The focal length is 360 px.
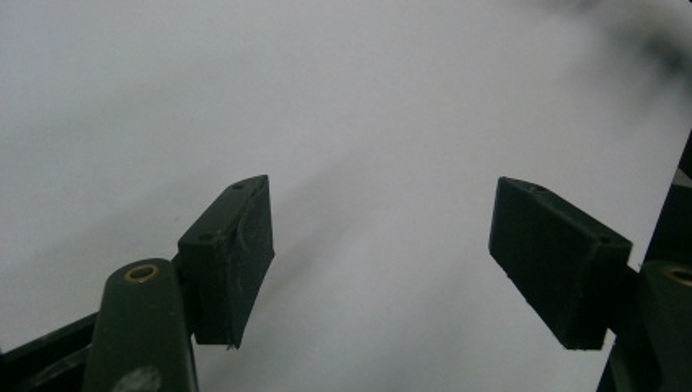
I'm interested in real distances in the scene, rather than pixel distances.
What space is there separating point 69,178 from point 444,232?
6.39 inches

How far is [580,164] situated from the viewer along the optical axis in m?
0.234

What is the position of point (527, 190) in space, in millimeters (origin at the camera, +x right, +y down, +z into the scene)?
(47, -2, 92)

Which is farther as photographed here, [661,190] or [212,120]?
[661,190]

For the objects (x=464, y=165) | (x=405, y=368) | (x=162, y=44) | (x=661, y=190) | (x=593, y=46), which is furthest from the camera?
(x=593, y=46)

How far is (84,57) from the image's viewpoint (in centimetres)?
15.5

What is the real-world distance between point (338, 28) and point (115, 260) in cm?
17.1

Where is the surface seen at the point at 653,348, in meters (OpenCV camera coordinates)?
(0.050, 0.025, 0.057)

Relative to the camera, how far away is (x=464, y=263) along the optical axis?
0.174 meters

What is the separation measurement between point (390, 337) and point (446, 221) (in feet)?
0.214

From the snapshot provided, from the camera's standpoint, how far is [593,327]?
75mm

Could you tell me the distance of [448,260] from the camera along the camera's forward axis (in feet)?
0.563

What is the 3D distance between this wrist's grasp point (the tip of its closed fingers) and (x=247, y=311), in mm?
50

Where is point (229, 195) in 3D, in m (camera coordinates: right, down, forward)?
(-0.030, 0.000, 0.089)

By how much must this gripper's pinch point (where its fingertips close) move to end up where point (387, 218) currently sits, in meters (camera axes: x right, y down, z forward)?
(0.010, 0.009, 0.059)

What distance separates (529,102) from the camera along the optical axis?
0.244m

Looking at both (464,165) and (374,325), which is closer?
(374,325)

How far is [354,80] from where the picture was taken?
0.201 metres

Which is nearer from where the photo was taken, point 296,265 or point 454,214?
point 296,265

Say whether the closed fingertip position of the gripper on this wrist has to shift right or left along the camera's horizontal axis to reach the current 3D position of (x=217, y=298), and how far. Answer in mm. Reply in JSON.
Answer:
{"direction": "left", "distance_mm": 36}

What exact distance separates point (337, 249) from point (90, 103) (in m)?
0.121

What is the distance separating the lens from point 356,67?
0.673ft

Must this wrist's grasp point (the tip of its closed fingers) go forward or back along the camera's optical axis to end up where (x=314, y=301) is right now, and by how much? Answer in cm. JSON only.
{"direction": "forward", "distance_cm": 3.2}

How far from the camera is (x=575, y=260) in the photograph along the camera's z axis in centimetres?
7.4

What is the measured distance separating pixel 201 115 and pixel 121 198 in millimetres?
50

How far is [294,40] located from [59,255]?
15.1 centimetres

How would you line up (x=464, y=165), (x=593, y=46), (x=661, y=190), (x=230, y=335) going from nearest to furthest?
(x=230, y=335) < (x=464, y=165) < (x=661, y=190) < (x=593, y=46)
